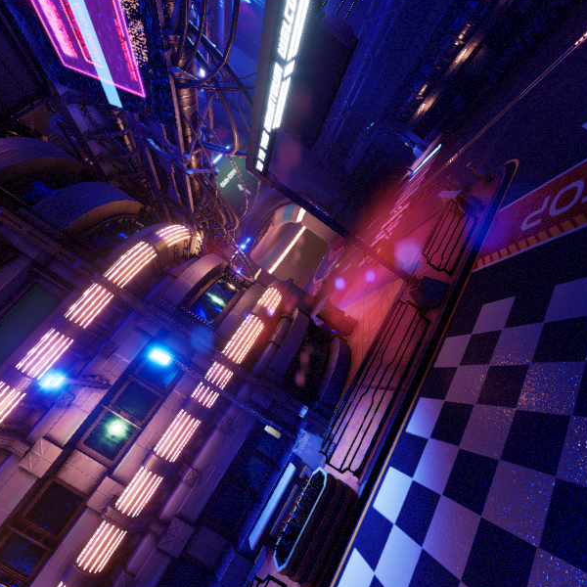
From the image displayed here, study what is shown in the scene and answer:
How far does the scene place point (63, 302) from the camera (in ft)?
35.0

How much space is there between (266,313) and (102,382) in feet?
19.1

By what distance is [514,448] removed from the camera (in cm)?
488

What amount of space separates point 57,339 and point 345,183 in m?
37.7

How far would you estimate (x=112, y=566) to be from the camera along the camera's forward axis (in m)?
9.14

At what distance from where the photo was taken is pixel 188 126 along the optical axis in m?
12.8

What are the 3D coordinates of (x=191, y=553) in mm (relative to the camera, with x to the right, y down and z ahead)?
(-3294, 8421, 10045)

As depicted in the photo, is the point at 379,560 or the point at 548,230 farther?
the point at 548,230

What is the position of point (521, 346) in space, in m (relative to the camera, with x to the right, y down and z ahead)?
(4.47, 1.05, 5.99)

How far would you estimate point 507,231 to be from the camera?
903cm

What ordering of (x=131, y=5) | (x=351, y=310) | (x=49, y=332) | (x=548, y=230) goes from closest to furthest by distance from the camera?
1. (x=548, y=230)
2. (x=131, y=5)
3. (x=49, y=332)
4. (x=351, y=310)

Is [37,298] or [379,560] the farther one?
[37,298]

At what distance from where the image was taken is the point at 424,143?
31384 millimetres

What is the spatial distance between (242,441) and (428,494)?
676 centimetres

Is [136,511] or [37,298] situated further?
[37,298]

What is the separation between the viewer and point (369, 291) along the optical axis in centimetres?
1772

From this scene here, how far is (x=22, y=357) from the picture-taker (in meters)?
10.0

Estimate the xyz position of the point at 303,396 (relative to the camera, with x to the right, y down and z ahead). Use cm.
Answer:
(42, 402, 1205)

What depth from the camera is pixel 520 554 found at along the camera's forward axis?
3942 mm

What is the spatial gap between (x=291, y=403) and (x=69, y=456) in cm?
723

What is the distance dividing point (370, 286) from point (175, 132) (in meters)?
12.3

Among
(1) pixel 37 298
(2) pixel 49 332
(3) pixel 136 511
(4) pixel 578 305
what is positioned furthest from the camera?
(1) pixel 37 298

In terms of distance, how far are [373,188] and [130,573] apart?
133 ft
